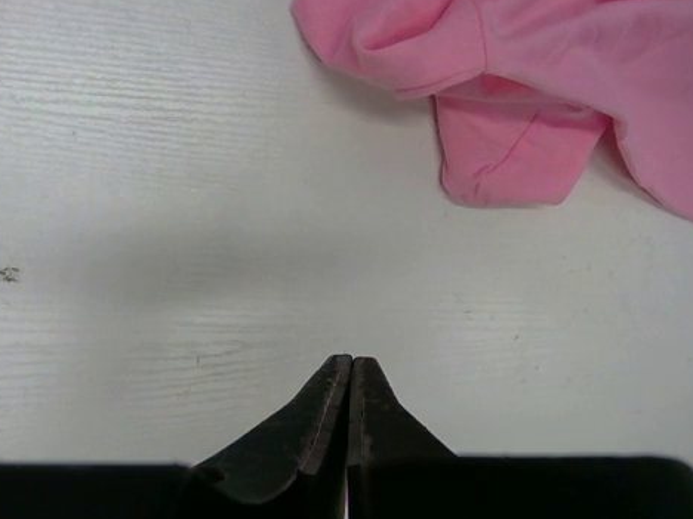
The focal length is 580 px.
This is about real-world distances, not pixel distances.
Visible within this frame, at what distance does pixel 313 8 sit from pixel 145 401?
18.6cm

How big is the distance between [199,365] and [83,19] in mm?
149

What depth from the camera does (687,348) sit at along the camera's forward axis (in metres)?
0.360

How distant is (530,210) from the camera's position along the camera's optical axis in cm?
30.9

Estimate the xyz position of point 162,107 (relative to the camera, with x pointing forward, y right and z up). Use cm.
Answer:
(24.7, -7.6, 6.3)

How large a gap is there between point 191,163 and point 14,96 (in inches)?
2.71

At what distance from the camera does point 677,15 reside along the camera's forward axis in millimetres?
295

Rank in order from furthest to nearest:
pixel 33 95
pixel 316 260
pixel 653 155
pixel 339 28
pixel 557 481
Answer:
pixel 653 155, pixel 316 260, pixel 339 28, pixel 33 95, pixel 557 481

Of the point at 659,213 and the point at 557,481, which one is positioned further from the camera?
the point at 659,213

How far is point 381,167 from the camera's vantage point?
280 millimetres

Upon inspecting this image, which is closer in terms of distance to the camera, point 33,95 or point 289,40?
point 33,95

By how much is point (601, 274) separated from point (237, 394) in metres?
0.216

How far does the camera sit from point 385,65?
0.223 meters

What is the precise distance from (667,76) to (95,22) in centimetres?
29.1

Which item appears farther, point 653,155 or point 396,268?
point 653,155

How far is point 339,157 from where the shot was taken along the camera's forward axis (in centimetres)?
27.3

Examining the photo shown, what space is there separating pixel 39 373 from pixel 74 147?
0.095 m

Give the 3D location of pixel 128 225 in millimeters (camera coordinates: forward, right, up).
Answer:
(249, -92, 14)

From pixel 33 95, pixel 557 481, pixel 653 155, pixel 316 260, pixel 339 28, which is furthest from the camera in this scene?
pixel 653 155

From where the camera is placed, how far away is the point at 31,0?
229 millimetres

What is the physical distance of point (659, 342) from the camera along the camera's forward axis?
352 mm

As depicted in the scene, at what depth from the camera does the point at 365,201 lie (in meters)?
0.280

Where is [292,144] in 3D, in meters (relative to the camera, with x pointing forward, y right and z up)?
(0.266, -0.024, 0.051)
